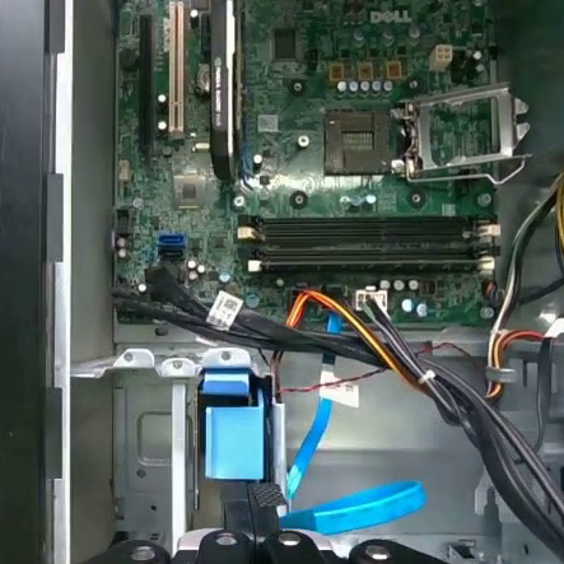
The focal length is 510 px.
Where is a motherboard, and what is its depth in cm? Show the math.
Pixel: (265, 136)
Edge pixels: (116, 162), (460, 162)
Apparent span = 460 − 116 = 344 px
Actual span ≈ 21.6 cm
Distance = focal length × actual span / apparent span = 510 × 21.6 / 344 = 32.0 cm
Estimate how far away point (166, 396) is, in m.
0.341
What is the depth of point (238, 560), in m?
0.106
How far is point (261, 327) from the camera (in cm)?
25.9
